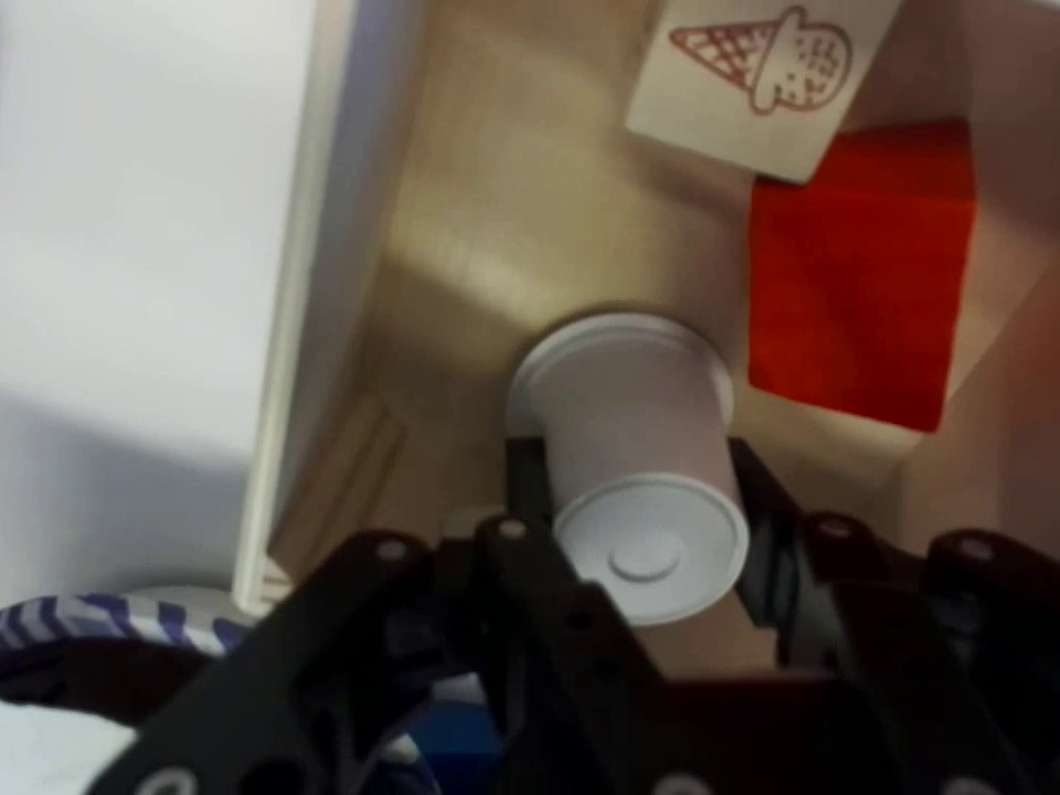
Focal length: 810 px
To slide the red block at <859, 235> toward the centre of the photo, which side of it should I push, right or left?

right

A mislabeled point sits on the white cylinder at <624, 390> although it was supposed to mark the red block at <859, 235>. Is the mistake an offset to the right or left?

left

